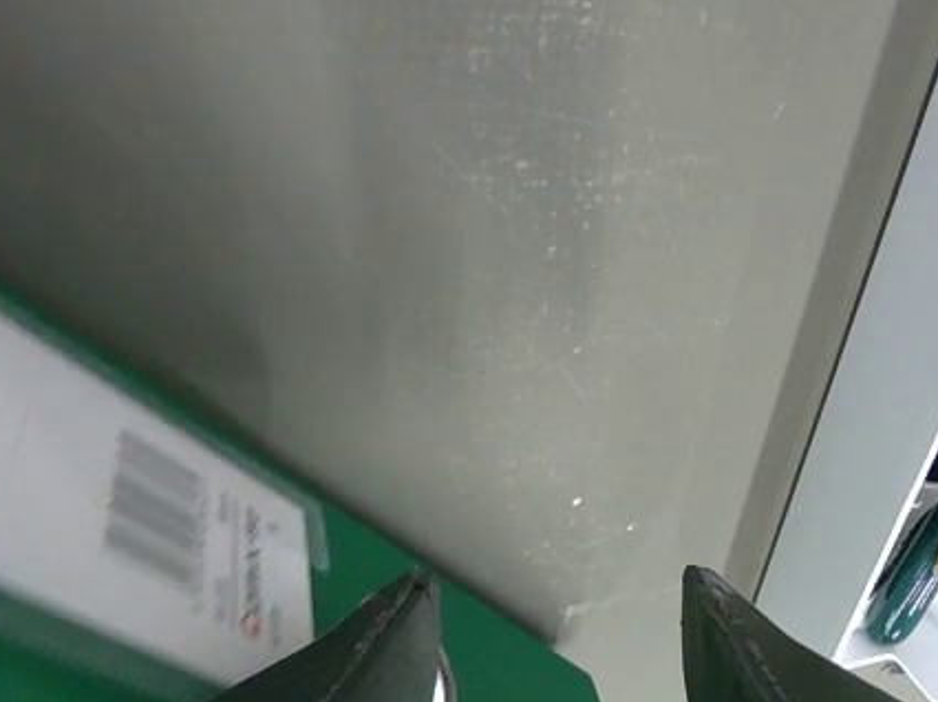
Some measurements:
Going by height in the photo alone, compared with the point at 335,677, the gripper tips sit higher.
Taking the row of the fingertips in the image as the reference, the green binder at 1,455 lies above it.
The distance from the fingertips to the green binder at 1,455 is 0.085m.
